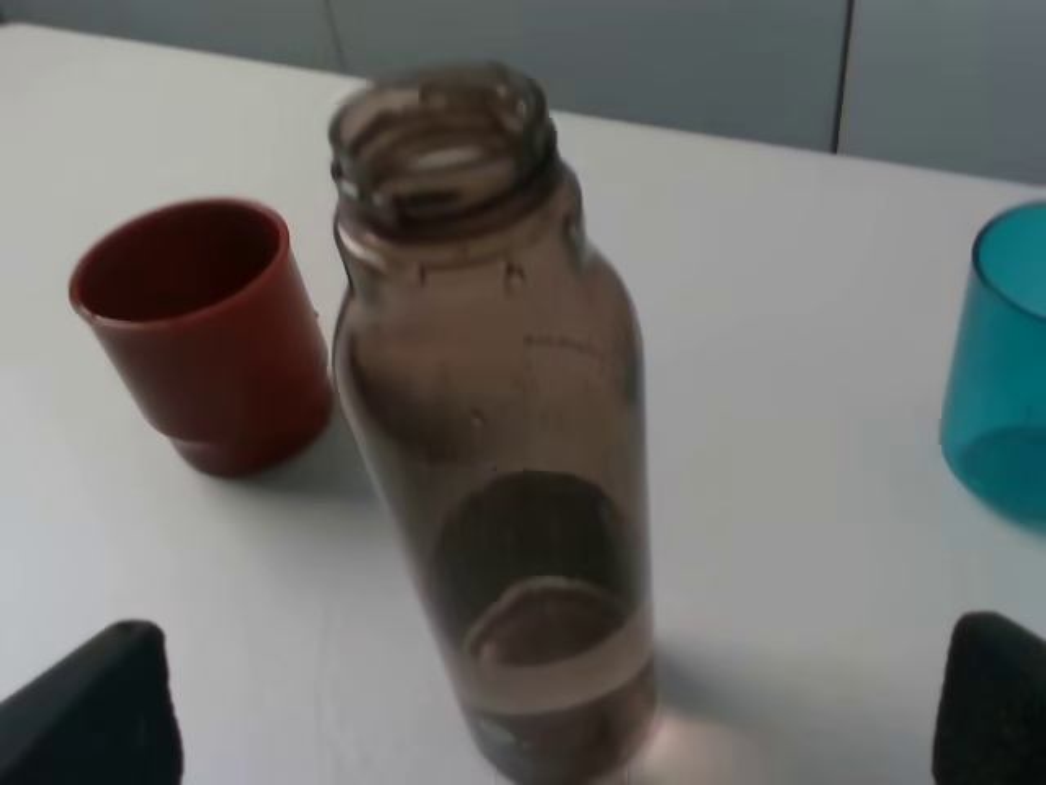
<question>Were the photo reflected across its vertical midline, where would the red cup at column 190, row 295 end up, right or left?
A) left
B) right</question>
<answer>B</answer>
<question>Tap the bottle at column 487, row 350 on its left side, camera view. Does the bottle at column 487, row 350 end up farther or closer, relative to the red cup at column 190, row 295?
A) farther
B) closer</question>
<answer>A</answer>
